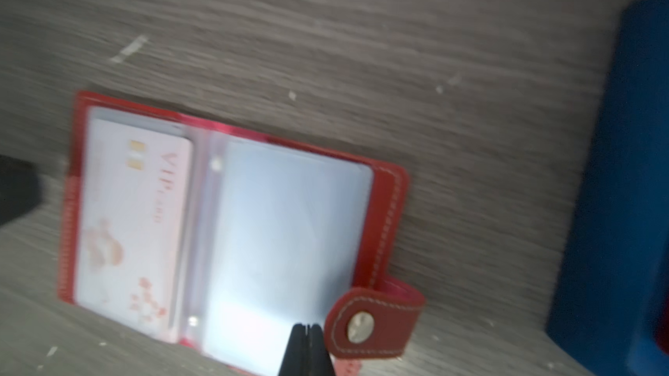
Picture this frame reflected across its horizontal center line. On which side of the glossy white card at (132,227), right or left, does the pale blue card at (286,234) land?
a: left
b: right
b

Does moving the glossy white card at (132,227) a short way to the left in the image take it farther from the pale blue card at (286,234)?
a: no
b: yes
b

